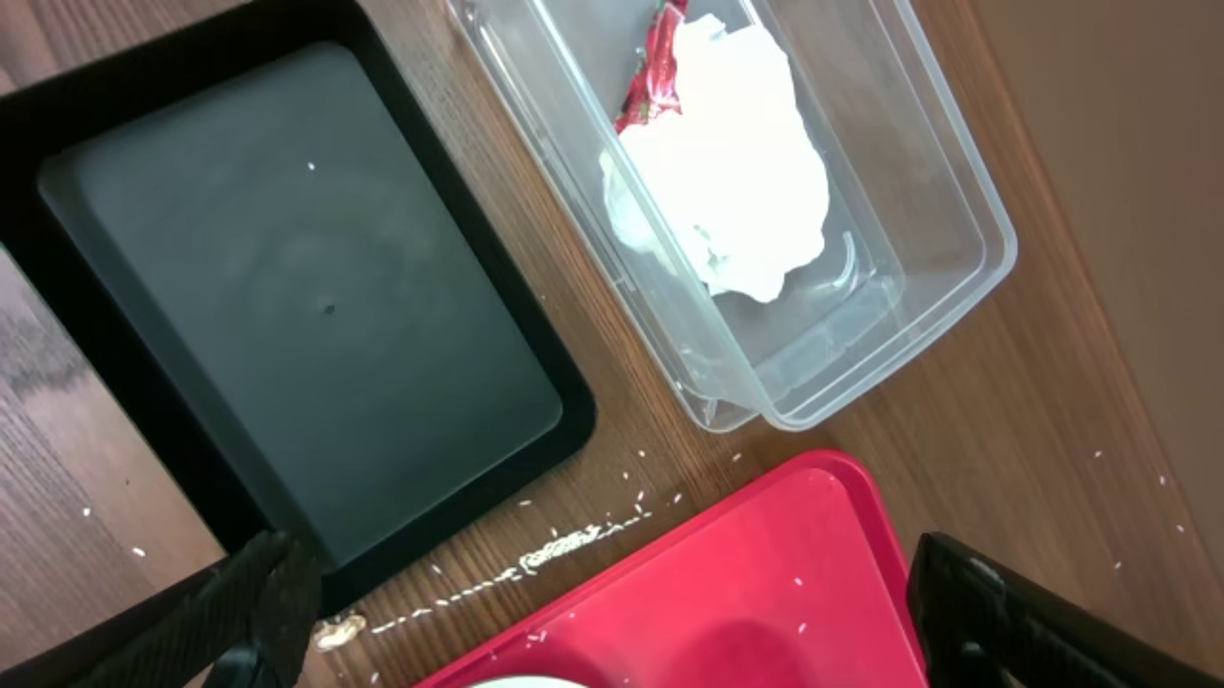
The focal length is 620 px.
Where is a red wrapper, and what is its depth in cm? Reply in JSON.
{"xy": [653, 98], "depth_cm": 36.1}
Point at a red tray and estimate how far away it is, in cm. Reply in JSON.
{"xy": [758, 601], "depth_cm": 40.5}
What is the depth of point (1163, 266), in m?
0.53
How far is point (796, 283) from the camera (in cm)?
41.3
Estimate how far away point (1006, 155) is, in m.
0.48
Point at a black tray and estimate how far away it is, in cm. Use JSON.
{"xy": [249, 237], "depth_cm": 32.1}
